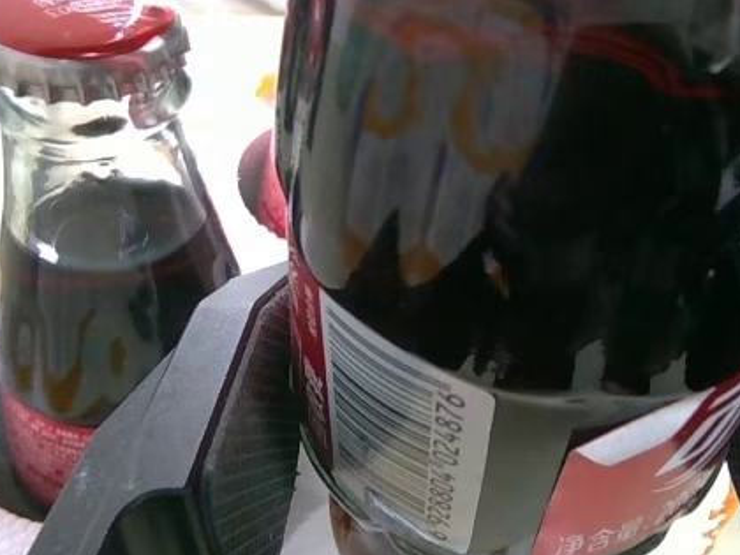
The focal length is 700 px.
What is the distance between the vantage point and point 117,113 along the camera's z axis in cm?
11.0

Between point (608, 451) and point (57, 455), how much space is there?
0.114 meters

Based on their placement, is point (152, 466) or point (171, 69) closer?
point (152, 466)

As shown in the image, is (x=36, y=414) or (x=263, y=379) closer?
(x=263, y=379)

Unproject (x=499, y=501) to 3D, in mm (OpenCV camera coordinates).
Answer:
(12, 21, 66)

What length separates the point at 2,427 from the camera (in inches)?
5.76

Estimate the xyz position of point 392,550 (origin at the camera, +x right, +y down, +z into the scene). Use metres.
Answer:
(0.003, 0.033, 0.086)

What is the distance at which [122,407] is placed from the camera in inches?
2.74

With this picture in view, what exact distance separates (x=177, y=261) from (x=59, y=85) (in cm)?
4.0

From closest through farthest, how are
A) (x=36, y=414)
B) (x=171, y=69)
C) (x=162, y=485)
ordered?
(x=162, y=485) < (x=171, y=69) < (x=36, y=414)

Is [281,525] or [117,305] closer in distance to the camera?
[281,525]

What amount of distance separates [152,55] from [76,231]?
1.31 inches

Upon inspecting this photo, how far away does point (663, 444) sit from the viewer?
6.1 centimetres

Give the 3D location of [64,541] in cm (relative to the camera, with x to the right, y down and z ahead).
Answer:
(-2.5, 2.2, 6.1)

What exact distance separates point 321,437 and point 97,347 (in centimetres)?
6.9

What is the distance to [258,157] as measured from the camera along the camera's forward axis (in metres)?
0.202

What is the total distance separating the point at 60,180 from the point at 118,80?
20mm

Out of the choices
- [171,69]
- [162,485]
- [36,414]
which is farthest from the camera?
[36,414]

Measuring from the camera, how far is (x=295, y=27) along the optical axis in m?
0.064

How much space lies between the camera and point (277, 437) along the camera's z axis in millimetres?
80

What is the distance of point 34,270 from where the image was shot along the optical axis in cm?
12.3

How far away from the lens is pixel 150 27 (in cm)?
10.6
